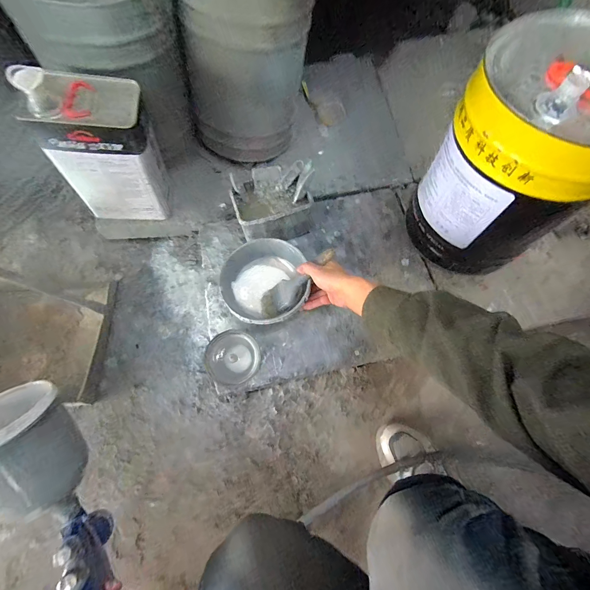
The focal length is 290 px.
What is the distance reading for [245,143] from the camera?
0.715 meters

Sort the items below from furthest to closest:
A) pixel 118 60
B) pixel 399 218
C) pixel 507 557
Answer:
pixel 399 218
pixel 118 60
pixel 507 557

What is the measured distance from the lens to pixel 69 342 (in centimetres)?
63.0

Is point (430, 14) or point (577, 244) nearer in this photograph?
point (577, 244)

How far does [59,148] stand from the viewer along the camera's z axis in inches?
18.33

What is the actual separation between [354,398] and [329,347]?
12.6 cm

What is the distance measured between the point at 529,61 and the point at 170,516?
89.7cm

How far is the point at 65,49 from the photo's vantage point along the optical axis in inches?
18.54

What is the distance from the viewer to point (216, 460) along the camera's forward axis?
573 millimetres

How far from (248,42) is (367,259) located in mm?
458

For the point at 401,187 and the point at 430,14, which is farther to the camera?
the point at 430,14

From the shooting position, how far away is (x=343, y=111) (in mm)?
812

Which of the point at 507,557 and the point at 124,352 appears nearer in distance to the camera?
the point at 507,557

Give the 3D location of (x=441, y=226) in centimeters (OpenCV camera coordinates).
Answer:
(28.0, -13.1, 55.7)

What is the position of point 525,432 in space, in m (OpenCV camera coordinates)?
(0.201, 0.120, 0.255)

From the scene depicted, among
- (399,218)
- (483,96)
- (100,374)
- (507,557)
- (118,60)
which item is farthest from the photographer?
(399,218)

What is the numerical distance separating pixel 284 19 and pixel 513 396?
656 mm

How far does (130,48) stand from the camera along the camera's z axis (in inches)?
19.43

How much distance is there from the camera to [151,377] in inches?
24.24

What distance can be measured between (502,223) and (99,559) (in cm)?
87.8

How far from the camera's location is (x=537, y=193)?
0.400 m

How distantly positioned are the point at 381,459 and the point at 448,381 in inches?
12.54

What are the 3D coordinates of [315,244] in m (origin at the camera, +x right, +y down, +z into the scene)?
(0.046, -0.115, 0.664)
